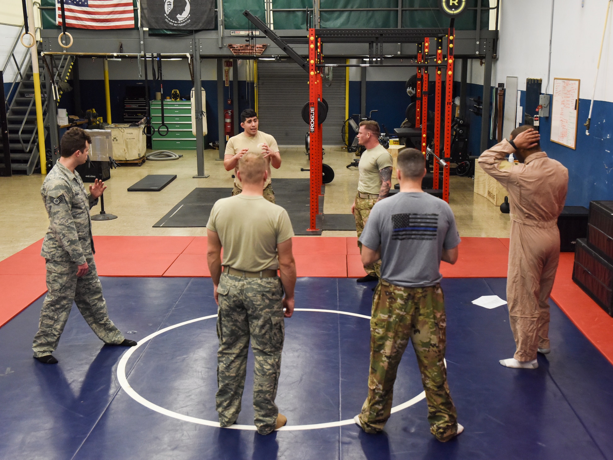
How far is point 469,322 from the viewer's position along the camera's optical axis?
18.4ft

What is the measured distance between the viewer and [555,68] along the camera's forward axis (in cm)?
927

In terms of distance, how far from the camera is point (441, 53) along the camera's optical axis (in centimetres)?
862

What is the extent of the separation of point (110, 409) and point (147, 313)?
177cm

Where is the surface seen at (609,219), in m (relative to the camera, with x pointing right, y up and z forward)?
(2.97, 0.10, 5.78)

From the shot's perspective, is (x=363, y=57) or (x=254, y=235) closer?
(x=254, y=235)

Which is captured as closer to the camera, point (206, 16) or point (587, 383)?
point (587, 383)

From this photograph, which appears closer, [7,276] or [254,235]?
[254,235]

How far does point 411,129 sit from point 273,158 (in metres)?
4.79

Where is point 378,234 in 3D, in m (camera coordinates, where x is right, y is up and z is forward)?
(0.43, -0.02, 3.51)

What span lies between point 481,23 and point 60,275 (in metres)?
10.8

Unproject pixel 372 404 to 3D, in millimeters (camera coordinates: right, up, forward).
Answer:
(413, -1101, 3720)

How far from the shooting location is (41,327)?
15.7 feet

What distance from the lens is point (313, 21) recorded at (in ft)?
40.8

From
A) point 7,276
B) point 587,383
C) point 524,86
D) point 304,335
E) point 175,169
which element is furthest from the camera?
point 175,169

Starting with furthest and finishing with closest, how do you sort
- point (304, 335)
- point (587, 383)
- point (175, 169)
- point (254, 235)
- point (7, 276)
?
1. point (175, 169)
2. point (7, 276)
3. point (304, 335)
4. point (587, 383)
5. point (254, 235)

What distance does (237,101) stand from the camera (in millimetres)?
17684

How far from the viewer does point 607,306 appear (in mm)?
5726

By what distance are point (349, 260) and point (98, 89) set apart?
14.8m

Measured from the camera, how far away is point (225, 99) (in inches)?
765

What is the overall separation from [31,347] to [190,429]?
2.03 m

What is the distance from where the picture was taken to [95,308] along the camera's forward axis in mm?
4932

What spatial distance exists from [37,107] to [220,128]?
15.9 ft
